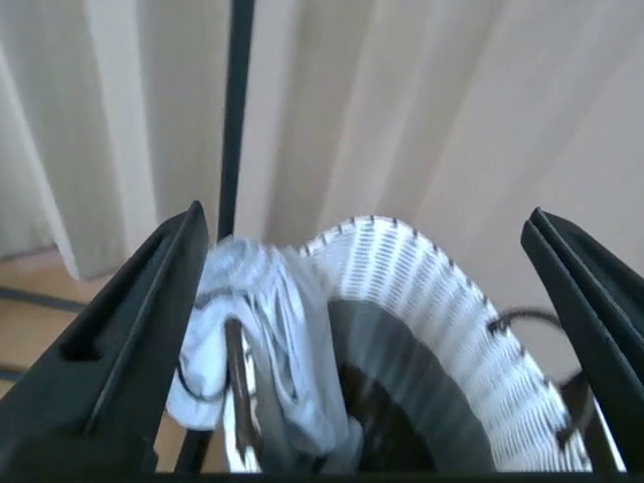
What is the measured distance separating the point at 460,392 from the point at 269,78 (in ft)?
1.783

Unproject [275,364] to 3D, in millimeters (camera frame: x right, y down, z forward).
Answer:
(-46, 122, 434)

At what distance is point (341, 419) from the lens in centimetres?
59.7

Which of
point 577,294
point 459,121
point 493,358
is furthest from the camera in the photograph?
point 459,121

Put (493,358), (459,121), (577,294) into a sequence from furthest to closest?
(459,121) → (493,358) → (577,294)

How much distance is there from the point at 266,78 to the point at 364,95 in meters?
0.154

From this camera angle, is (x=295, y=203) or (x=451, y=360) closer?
(x=451, y=360)

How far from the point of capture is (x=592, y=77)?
610 mm

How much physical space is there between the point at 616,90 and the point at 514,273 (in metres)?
0.384

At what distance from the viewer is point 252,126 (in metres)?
0.741

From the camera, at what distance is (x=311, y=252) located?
0.590 metres

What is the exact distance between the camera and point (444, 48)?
0.622m

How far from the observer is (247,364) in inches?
16.14

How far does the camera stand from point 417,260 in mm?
649

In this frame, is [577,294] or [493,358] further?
[493,358]

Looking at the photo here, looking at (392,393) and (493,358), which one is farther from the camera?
(392,393)

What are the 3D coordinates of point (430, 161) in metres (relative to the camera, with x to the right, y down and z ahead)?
(0.190, -0.140, 0.762)

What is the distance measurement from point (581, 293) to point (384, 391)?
0.686m

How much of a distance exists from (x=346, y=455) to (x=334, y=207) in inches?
17.99

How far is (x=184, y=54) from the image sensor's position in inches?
26.81

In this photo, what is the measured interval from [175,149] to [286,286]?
51.0 centimetres

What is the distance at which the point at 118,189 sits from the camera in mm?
823

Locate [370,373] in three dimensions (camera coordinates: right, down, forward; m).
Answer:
(0.090, 0.242, 0.795)
